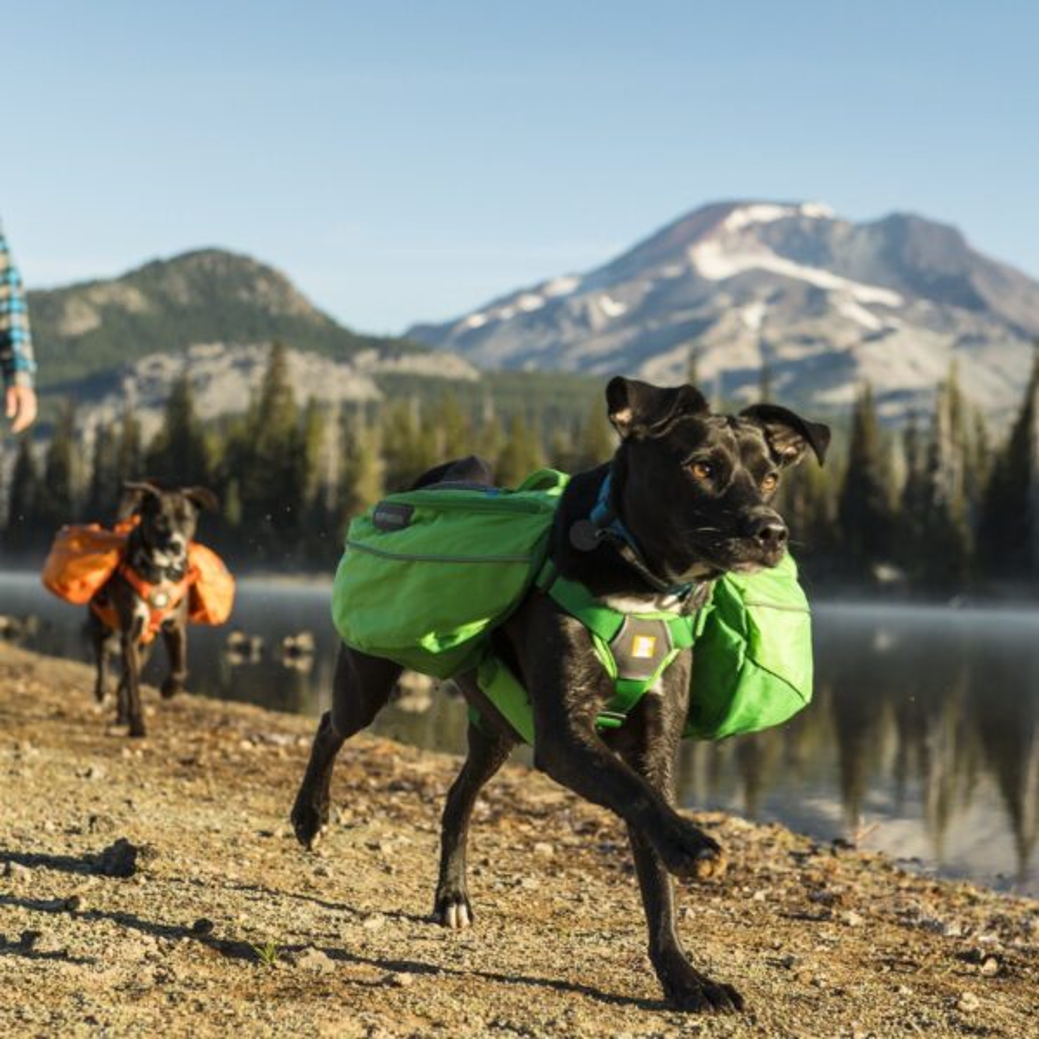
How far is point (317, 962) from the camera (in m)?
6.94
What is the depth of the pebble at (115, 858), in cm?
852.3
